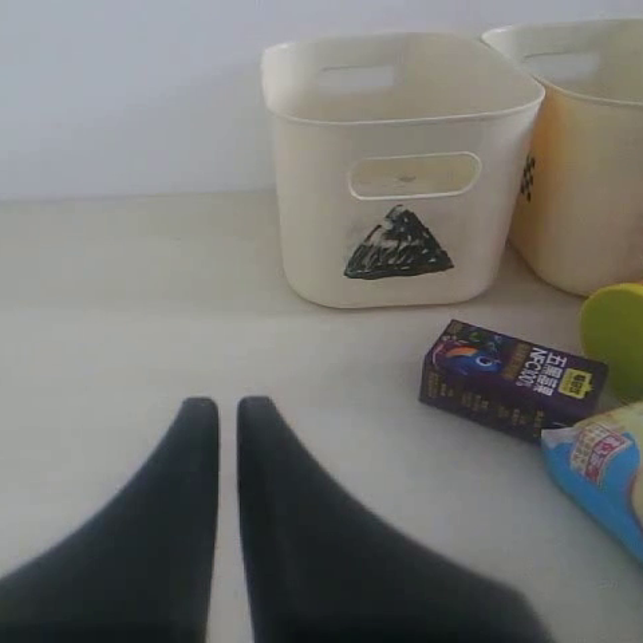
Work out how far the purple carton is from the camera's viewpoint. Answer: about 36.0 centimeters
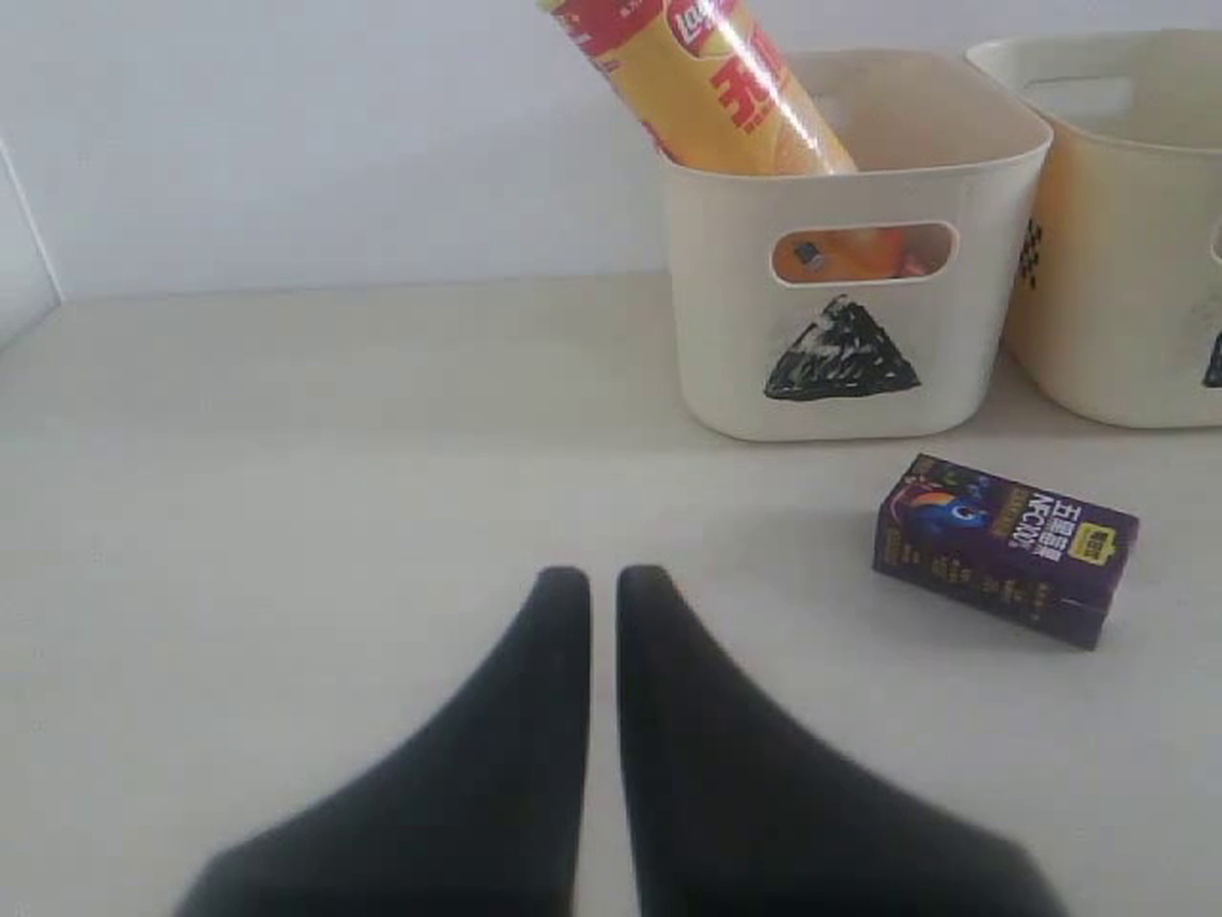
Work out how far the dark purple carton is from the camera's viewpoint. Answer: about 35.9 centimeters
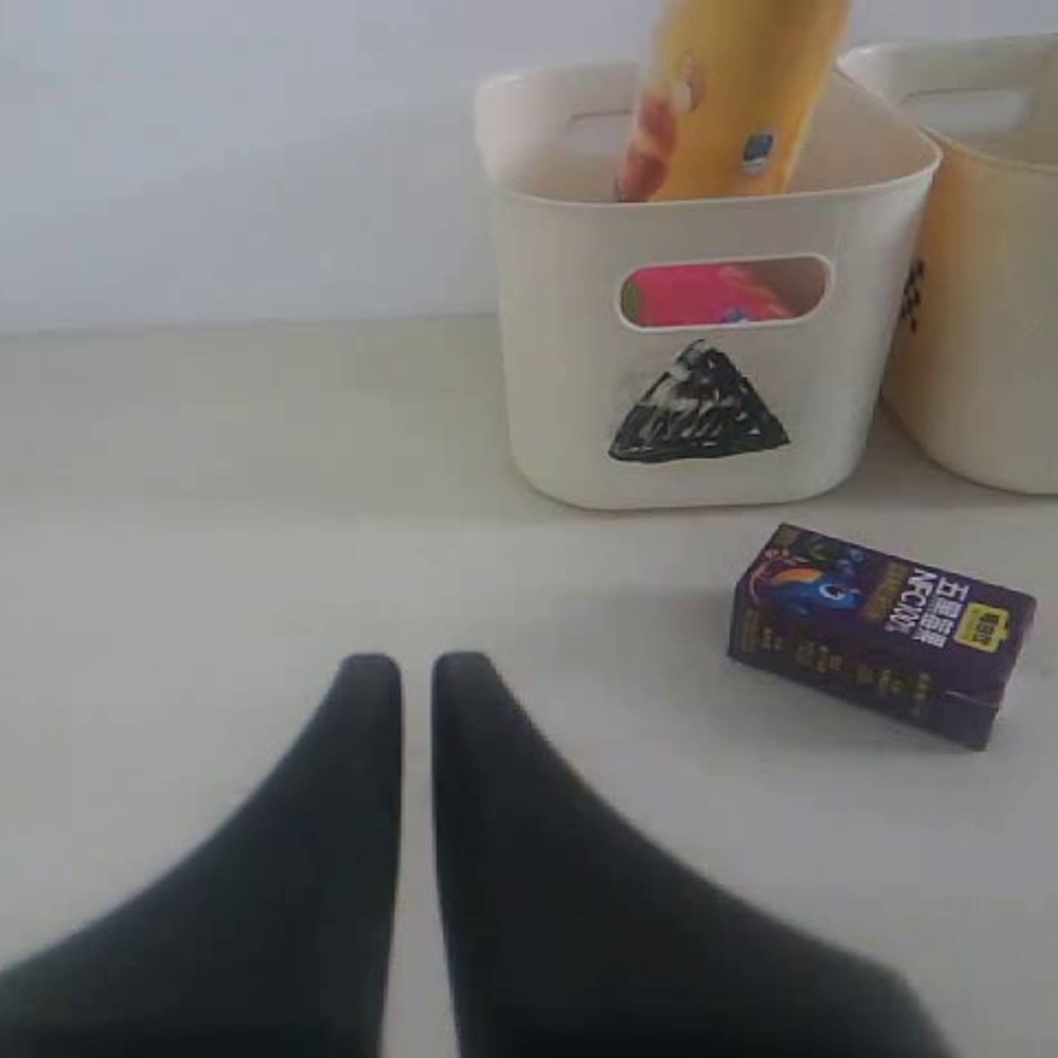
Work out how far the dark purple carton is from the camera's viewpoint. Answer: about 36.0 centimeters
